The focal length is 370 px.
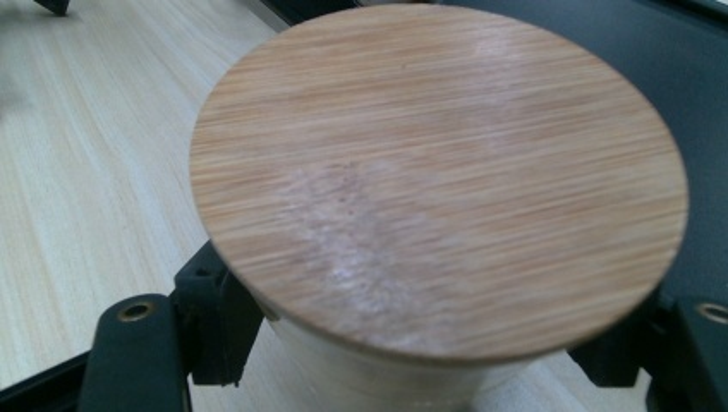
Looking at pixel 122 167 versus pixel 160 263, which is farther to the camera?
pixel 122 167

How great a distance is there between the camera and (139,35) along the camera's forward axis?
23.4 centimetres

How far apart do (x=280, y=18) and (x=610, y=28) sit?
19.5 cm

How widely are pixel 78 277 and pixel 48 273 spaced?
12mm

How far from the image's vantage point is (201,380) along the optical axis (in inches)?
2.70

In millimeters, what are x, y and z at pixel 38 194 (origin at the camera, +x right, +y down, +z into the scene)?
(-143, -5, 163)

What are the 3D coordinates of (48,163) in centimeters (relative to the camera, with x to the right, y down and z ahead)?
(-14.7, -1.9, 17.4)

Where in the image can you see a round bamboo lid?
(438,181)

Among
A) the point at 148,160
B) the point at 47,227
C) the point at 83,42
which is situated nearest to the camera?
the point at 47,227

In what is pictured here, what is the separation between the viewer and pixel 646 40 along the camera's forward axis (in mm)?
210

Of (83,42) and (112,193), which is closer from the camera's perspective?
(112,193)

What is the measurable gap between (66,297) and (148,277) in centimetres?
2.9

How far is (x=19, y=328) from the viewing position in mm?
129

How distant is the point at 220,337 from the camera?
66 millimetres

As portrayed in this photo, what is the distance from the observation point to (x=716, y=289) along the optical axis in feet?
0.417

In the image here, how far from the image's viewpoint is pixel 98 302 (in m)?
0.134

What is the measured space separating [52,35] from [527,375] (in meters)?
0.320

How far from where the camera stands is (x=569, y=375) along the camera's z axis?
0.396ft
